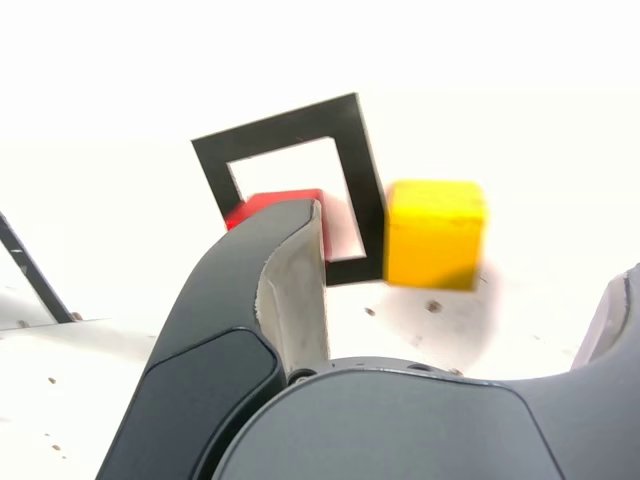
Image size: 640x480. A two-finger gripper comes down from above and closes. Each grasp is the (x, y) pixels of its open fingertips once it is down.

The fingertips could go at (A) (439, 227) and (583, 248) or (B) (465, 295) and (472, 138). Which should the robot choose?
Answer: B

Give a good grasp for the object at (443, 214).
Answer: [[369, 220], [497, 227]]

